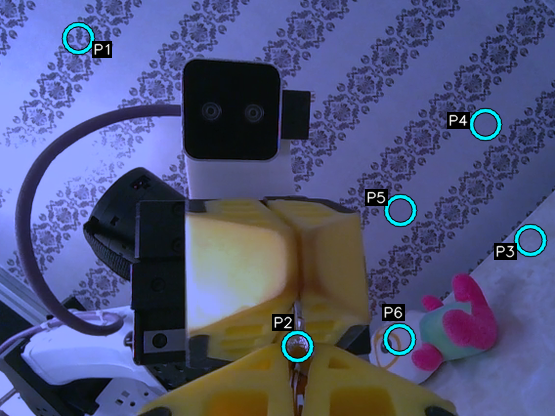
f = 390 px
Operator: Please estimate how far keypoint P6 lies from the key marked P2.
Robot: Somewhere around 487 millimetres.
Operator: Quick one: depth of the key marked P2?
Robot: It's 86 millimetres away.
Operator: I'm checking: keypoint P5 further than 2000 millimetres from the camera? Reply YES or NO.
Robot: NO
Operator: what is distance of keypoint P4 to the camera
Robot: The depth is 650 millimetres.
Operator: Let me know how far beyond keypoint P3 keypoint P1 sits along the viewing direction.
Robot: by 112 millimetres
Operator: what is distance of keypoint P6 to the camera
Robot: Approximately 519 millimetres.
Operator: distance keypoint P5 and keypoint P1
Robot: approx 630 millimetres
